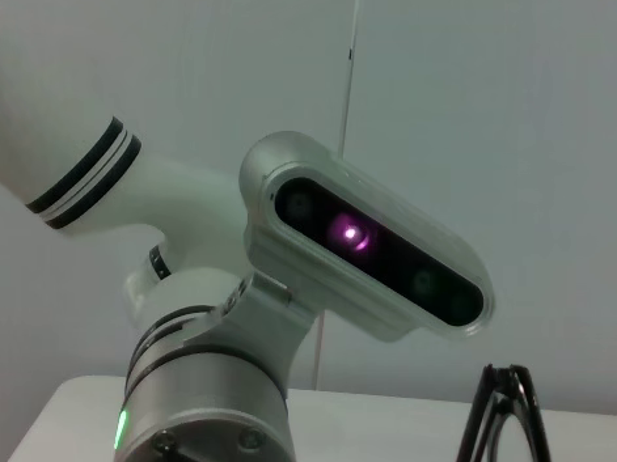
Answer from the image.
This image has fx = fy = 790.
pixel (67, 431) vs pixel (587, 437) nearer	pixel (67, 431)
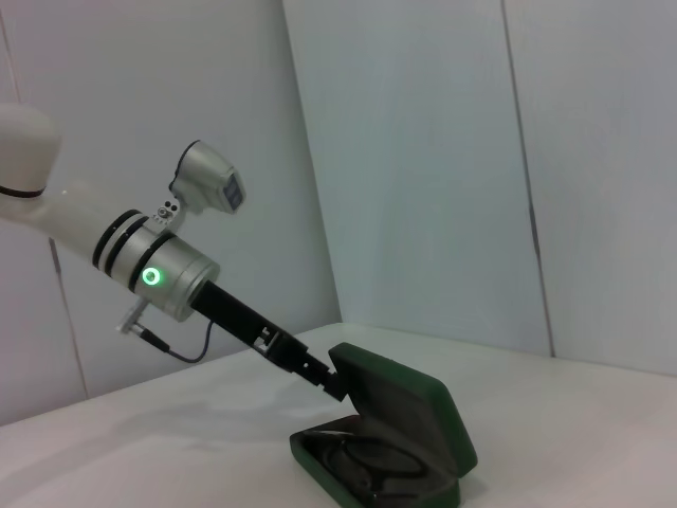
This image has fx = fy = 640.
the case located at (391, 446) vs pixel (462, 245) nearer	case located at (391, 446)
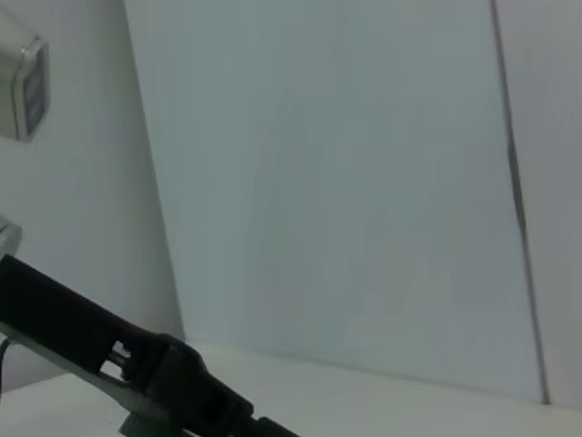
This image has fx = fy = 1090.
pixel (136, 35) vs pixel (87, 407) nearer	pixel (87, 407)
